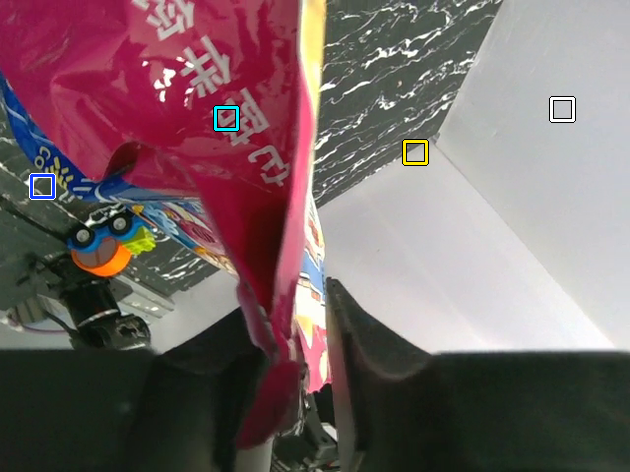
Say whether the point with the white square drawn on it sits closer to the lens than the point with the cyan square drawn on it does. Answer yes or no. no
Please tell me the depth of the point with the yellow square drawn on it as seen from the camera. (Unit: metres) approx. 0.970 m
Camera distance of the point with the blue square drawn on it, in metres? approx. 0.385 m
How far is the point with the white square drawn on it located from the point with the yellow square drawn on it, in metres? approx. 0.364 m
